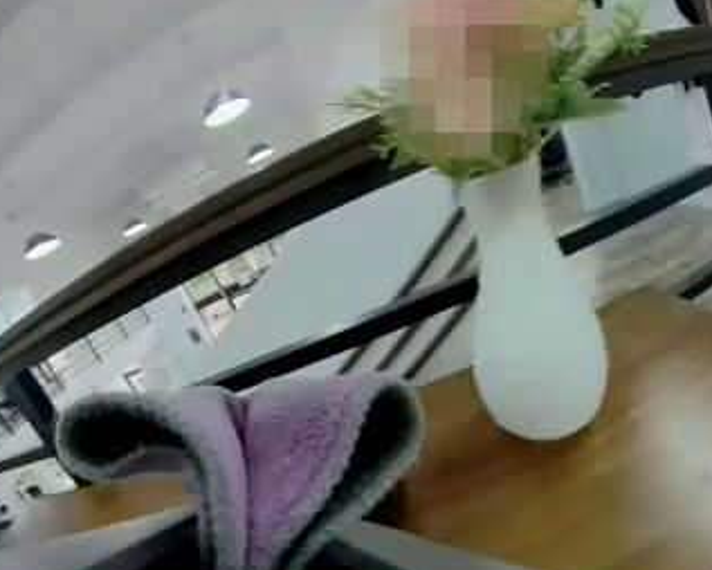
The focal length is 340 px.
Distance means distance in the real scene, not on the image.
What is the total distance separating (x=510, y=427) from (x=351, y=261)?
2.023 m

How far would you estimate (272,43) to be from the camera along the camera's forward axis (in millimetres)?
5063

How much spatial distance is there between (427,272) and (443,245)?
0.661ft

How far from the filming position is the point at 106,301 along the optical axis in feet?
1.418

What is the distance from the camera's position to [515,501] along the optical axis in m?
0.255

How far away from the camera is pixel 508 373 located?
289 millimetres

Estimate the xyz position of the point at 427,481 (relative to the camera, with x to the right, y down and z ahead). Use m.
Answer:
(0.077, 0.182, 0.300)

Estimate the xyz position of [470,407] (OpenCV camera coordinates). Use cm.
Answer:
(13.5, 13.3, 38.0)

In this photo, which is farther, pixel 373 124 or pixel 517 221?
pixel 373 124

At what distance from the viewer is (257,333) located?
7.295 feet

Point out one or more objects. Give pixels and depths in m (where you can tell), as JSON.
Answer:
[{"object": "cloth", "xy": [288, 447]}, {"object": "vase", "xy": [533, 328], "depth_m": 0.275}]

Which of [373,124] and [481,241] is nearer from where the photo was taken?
[481,241]

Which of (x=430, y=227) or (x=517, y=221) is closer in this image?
(x=517, y=221)

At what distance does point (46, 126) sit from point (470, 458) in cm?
608.0

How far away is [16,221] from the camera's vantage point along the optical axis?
13.707ft

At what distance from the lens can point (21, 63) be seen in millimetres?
2484

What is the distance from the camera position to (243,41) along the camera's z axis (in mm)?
4687

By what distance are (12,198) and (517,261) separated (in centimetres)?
697.8
